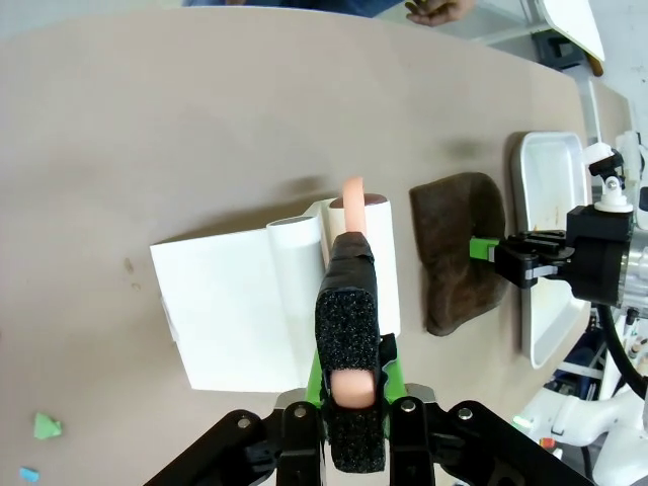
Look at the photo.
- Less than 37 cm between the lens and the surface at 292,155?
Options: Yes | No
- Yes
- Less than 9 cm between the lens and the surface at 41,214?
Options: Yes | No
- No
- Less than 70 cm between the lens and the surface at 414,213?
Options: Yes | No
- Yes
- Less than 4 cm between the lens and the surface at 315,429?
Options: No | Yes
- No
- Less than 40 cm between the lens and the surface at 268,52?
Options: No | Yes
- Yes
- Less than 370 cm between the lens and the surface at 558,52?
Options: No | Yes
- Yes
